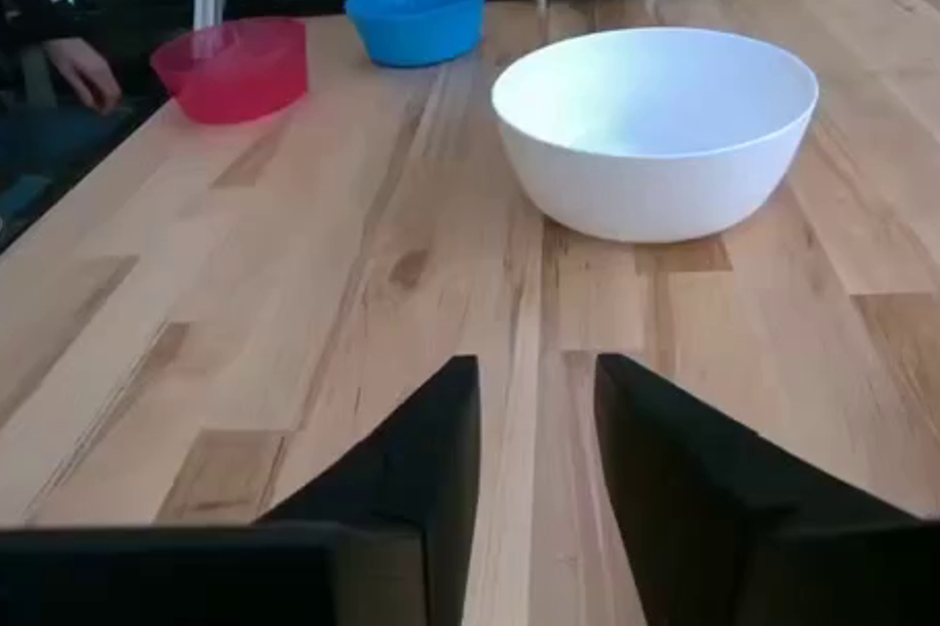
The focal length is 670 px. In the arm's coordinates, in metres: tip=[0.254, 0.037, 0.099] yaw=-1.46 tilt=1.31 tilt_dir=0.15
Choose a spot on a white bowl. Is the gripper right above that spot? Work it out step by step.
White bowl: at (656, 116)
Where the gripper would land: below the picture
Error right in the picture ≈ 0.084 m
Error up in the picture ≈ 0.300 m
Picture right, in the arm's axes = (cos(yaw), sin(yaw)) = (cos(-1.46), sin(-1.46)) = (0.111, -0.994)
Picture up, in the arm's axes = (-sin(yaw), cos(yaw)) = (0.994, 0.111)
Move = error right · picture right + error up · picture up = 0.084 · (0.111, -0.994) + 0.300 · (0.994, 0.111) = (0.308, -0.050) m
Goal = tip + move = (0.254, 0.037) + (0.308, -0.050) = (0.562, -0.013) m
Length of the move = √(0.308² + (-0.050)²) = 0.312 m
Lined up (within 0.02 m)? 0.312 ≥ 0.02, so no
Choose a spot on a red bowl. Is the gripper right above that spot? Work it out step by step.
Red bowl: at (233, 71)
Where the gripper would land: below the picture
Error right in the picture ≈ -0.199 m
Error up in the picture ≈ 0.397 m
Picture right, in the arm's axes = (cos(yaw), sin(yaw)) = (cos(-1.46), sin(-1.46)) = (0.111, -0.994)
Picture up, in the arm's axes = (-sin(yaw), cos(yaw)) = (0.994, 0.111)
Move = error right · picture right + error up · picture up = -0.199 · (0.111, -0.994) + 0.397 · (0.994, 0.111) = (0.373, 0.242) m
Goal = tip + move = (0.254, 0.037) + (0.373, 0.242) = (0.627, 0.279) m
Length of the move = √(0.373² + 0.242²) = 0.445 m
Lined up (within 0.02 m)? 0.445 ≥ 0.02, so no
